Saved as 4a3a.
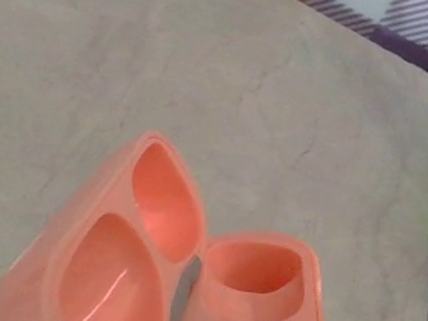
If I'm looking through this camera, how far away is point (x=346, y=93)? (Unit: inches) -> 21.7 inches.
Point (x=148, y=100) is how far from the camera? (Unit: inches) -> 17.3 inches.
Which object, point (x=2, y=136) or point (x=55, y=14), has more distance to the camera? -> Point (x=55, y=14).
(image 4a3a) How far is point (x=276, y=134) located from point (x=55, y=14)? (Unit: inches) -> 7.7 inches.
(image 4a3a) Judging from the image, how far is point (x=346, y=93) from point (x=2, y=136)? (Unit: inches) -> 12.4 inches.
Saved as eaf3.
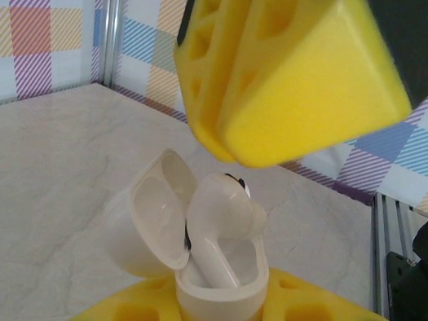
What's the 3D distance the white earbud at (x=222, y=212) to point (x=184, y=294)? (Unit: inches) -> 0.8 inches.
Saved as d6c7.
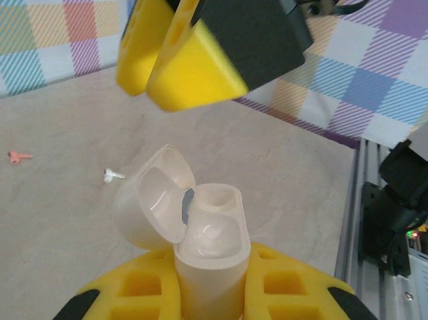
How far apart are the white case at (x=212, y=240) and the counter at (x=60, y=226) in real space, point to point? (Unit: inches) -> 13.4 inches.
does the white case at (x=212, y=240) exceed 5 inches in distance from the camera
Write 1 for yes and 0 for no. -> 0
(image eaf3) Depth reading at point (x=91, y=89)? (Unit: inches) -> 30.6 inches.
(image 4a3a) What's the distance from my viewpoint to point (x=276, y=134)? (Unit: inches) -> 18.5 inches.
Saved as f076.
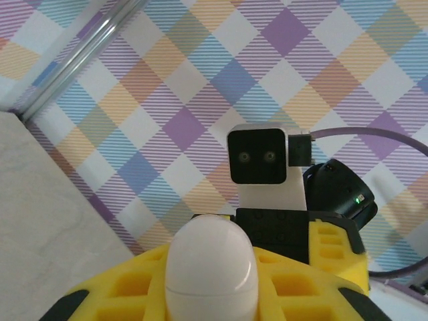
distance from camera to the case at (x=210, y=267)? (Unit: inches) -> 2.3 inches.
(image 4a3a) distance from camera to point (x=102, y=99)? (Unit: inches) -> 16.7 inches.
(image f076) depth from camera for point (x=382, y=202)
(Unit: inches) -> 25.5 inches.
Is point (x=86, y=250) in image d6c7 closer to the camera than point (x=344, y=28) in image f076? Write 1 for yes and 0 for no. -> 1
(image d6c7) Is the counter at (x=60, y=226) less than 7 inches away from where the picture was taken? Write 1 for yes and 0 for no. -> 0
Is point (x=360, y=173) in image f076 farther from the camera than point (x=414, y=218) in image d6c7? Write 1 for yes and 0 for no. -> 1
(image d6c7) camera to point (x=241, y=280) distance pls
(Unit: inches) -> 2.6 inches.
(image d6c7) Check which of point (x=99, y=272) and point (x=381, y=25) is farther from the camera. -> Point (x=381, y=25).
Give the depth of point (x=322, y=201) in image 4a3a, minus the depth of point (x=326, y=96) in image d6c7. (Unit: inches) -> -10.1 inches.
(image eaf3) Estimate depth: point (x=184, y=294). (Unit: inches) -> 2.5 inches.
